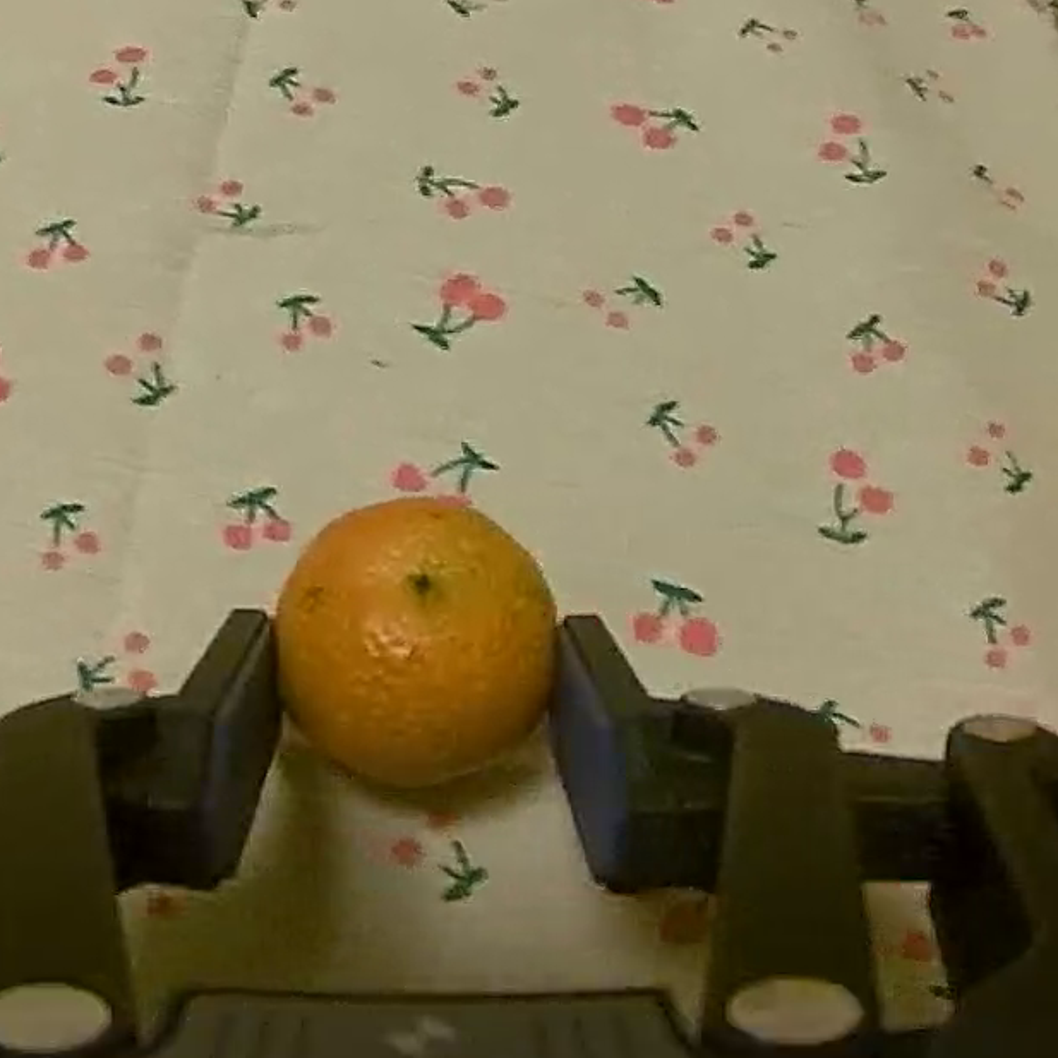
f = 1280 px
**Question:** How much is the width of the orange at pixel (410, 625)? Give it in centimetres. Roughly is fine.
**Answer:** Best guess: 3 cm.

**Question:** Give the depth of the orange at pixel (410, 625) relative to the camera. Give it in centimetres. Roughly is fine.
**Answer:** The camera is 14 cm from the orange at pixel (410, 625).

